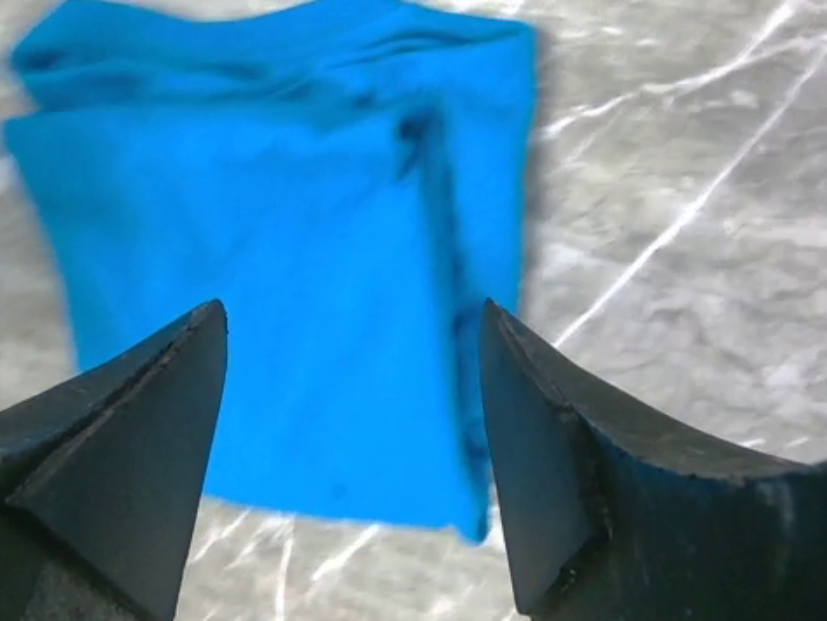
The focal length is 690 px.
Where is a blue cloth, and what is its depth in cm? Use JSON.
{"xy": [308, 163], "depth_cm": 26.3}
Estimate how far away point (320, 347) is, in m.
0.290
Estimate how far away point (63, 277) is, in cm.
32.1
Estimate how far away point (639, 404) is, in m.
0.091
